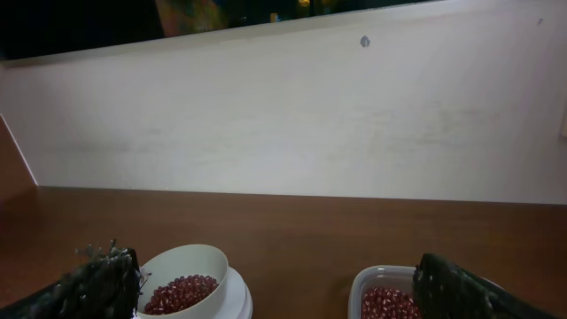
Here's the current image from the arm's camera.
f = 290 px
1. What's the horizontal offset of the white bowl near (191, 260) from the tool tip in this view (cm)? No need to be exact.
Left by 13 centimeters.
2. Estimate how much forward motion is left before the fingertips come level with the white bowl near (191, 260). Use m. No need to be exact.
0.24 meters.
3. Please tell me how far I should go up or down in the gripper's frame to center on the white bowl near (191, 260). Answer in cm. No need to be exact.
Down by 23 centimeters.
